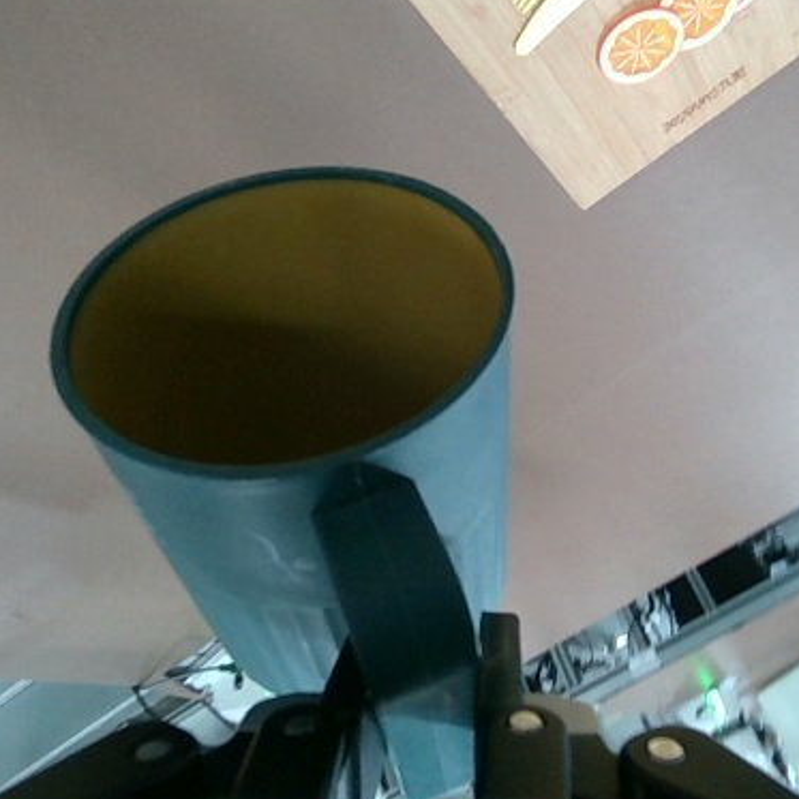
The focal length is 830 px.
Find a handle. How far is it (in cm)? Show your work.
Location: (395, 596)
Endpoints: (354, 644), (467, 606)
Apparent span = sqrt((467 - 354)^2 + (644 - 606)^2) = 119 px
Real span ≈ 1.8 cm
Distance from the camera = focal length * real span / apparent span = 830 * 1.8 / 119 = 12.6 cm
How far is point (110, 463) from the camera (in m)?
0.13
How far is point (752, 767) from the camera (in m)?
0.11
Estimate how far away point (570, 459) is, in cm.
103.1
